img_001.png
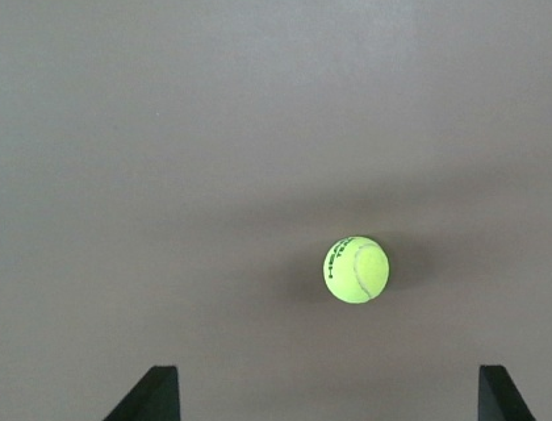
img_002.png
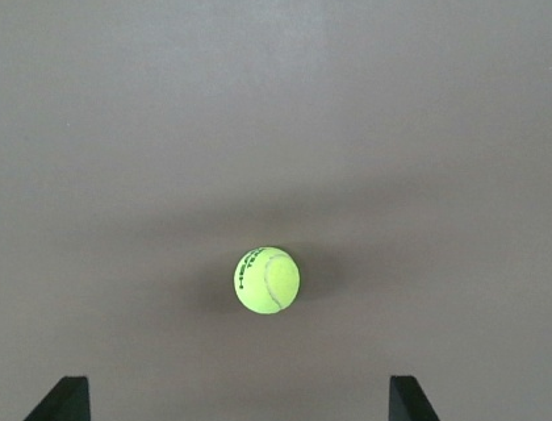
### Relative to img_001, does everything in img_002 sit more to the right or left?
Left.

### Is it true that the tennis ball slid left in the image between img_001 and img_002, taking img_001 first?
Yes.

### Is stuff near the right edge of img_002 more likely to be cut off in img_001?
Yes.

